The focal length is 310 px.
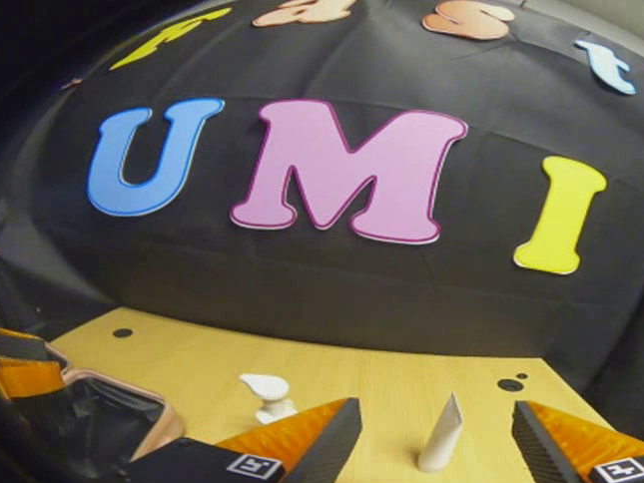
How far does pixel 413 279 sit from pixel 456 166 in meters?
0.255

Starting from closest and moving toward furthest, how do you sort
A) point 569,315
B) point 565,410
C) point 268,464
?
point 268,464
point 565,410
point 569,315

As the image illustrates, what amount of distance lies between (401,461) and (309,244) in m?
0.428

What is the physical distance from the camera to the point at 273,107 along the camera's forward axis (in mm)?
504

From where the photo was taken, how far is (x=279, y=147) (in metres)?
0.519

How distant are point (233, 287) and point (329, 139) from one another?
377 millimetres

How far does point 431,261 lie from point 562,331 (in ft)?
1.303

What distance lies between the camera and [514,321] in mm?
530

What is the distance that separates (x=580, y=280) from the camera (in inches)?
18.75

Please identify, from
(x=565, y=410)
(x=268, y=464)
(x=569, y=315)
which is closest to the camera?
(x=268, y=464)

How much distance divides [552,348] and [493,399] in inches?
11.29

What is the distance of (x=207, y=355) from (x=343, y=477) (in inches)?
15.46

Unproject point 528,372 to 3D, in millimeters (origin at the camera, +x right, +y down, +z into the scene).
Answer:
(436, 319, 482)

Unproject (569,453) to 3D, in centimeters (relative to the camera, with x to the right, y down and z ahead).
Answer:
(7.5, 7.8, 4.8)

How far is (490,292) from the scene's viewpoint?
525mm

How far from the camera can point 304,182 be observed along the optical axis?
0.528m

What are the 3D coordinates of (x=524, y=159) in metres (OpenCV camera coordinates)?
(0.351, -0.200, 0.456)

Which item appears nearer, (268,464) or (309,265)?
(268,464)

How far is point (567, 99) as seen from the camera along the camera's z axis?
40.6cm

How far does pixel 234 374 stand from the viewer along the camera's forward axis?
0.486 meters

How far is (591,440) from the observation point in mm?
49

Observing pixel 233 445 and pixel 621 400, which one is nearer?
pixel 233 445

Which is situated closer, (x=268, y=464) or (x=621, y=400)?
(x=268, y=464)
